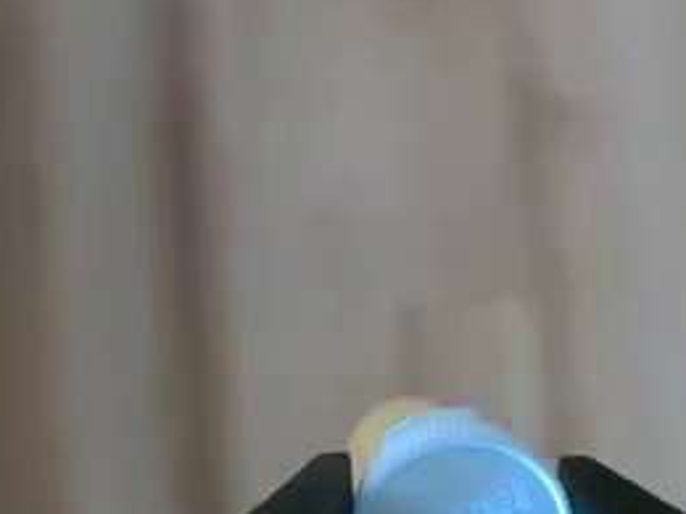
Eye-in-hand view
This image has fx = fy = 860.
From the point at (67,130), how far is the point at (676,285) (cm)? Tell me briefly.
As the crow flies, the point at (67,130) to the point at (676,285) is 18.2 cm.

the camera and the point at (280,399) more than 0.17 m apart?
yep

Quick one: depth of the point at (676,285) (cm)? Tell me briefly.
From the viewpoint of this photo, the point at (676,285) is 24.5 cm away.

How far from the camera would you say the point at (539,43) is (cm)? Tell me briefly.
The depth of the point at (539,43) is 25.8 cm.

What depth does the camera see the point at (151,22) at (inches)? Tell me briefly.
The z-distance from the camera to the point at (151,22) is 10.2 in.

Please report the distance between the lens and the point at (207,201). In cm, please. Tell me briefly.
In this image, the depth of the point at (207,201) is roughly 25.1 cm.

